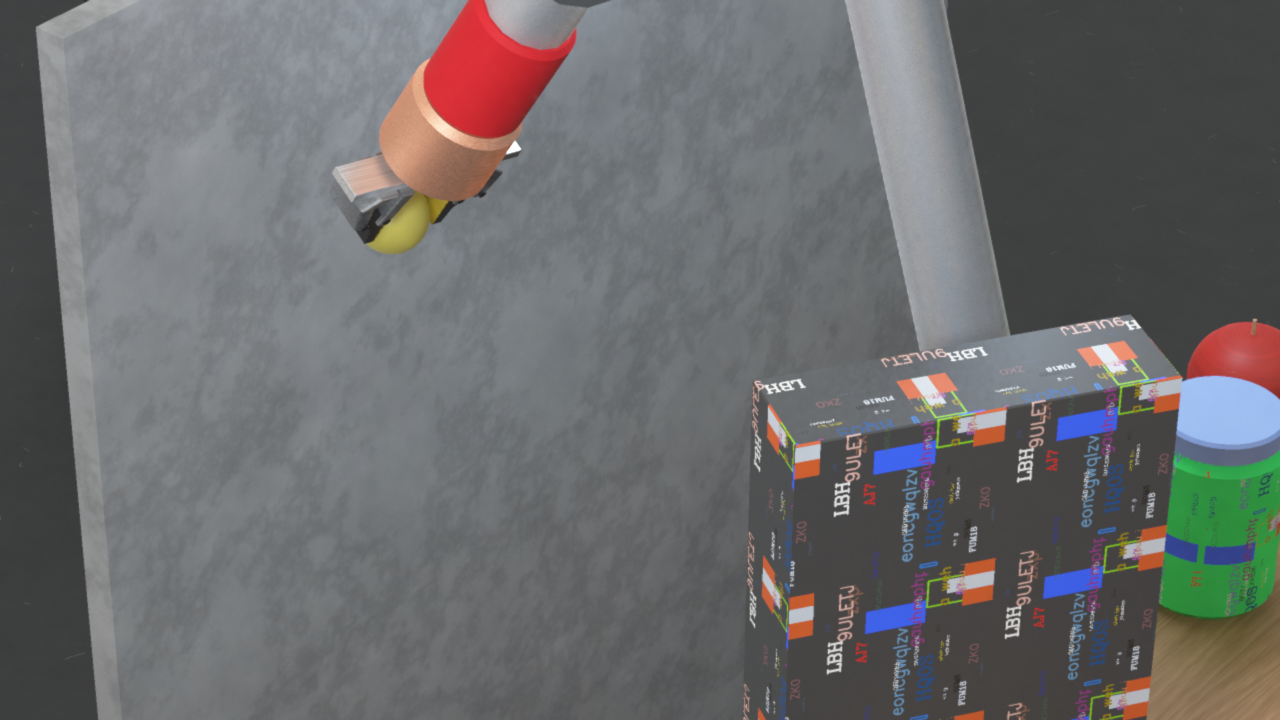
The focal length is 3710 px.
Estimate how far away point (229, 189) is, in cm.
203.7
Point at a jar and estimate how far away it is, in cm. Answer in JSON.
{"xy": [1223, 500], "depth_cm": 207.2}
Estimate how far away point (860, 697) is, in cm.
181.6
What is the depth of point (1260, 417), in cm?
208.0
